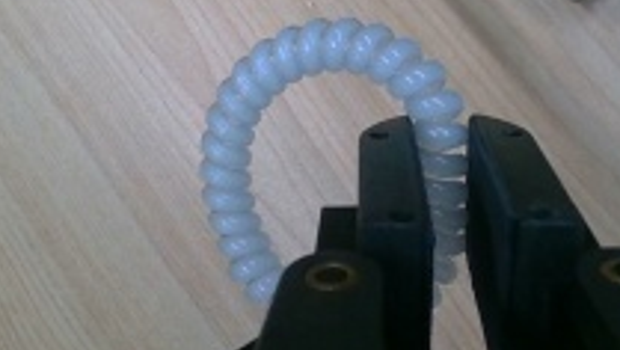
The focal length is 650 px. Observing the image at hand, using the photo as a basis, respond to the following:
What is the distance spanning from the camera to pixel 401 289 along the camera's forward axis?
77 millimetres

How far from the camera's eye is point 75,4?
195mm

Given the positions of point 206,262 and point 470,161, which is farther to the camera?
point 206,262

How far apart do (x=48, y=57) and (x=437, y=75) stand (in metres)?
0.138

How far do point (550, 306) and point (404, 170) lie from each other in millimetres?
26

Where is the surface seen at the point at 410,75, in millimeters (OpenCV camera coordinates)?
(16, -16, 100)

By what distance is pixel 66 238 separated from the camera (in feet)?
0.644

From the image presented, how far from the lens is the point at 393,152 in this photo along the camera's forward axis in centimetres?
9.4

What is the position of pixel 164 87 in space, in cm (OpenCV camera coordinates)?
(-4.1, -2.5, 18.8)

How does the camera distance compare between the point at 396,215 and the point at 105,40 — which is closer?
the point at 396,215

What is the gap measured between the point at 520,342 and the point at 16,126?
16.9 cm

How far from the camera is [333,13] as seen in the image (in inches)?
6.91

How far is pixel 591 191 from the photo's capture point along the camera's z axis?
159 millimetres

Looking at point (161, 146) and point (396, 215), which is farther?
point (161, 146)

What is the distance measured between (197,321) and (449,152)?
0.107 metres

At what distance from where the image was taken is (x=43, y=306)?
0.651ft

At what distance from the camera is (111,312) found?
0.634ft

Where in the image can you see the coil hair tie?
(312, 51)
